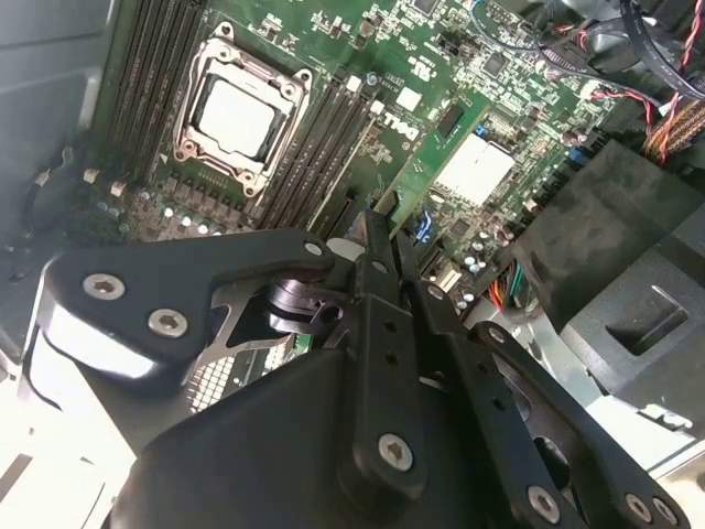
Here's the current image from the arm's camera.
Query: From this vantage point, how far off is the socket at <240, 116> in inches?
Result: 11.6 inches.
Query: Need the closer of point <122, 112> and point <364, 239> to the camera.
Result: Point <364, 239>.
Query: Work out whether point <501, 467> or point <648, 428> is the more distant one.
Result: Point <648, 428>.
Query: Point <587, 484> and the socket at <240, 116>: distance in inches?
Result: 11.0 inches.
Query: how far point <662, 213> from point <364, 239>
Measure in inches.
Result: 6.6 inches.
